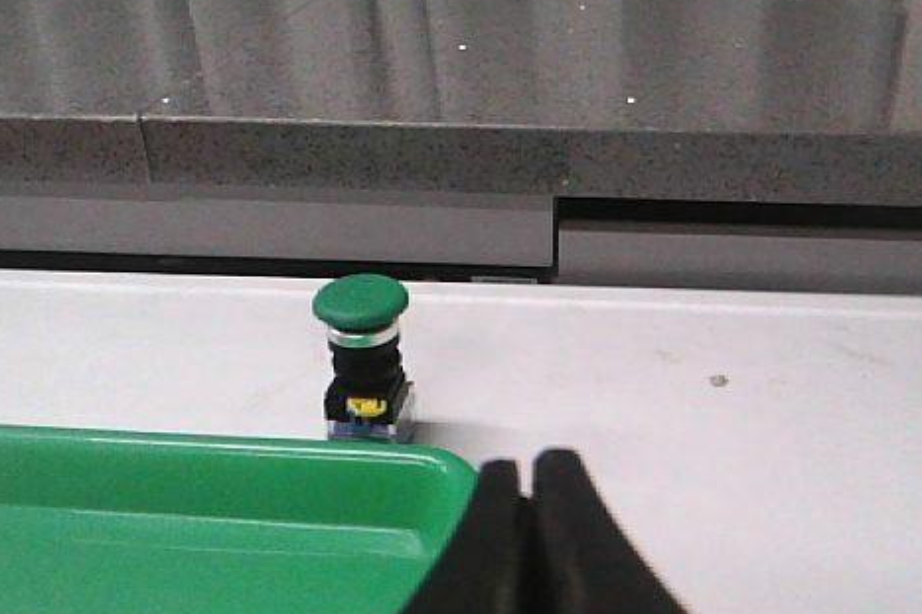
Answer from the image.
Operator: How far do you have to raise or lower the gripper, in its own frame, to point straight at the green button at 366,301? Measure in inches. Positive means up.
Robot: -3.1
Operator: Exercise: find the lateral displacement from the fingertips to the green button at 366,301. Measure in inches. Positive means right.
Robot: -2.6
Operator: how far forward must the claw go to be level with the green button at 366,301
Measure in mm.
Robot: 259
